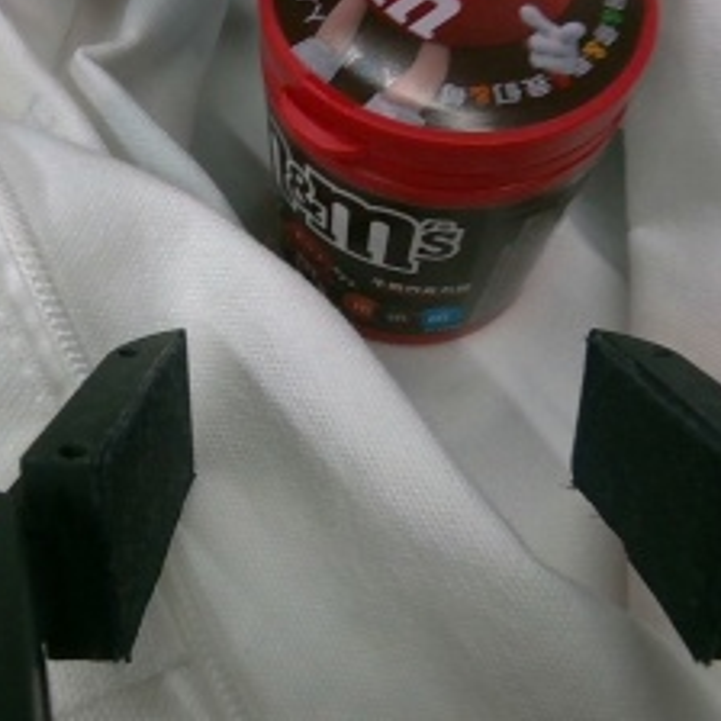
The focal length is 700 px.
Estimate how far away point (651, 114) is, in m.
0.147
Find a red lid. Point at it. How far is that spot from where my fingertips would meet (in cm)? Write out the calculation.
Where the fingertips would meet: pixel (382, 375), depth ≈ 11.2 cm
Red lid: pixel (455, 56), depth ≈ 10.3 cm
Forward = object depth − fingertip depth = 10.3 − 11.2 = -0.9 cm
Right of the fingertips ≈ 1.0 cm
Down from the fingertips ≈ -4.7 cm
Total distance = √(forward² + right² + down²) = √((-0.9)² + 1.0² + (-4.7)²) = 4.9 cm
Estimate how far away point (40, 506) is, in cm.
6.5
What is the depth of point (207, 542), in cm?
10.5
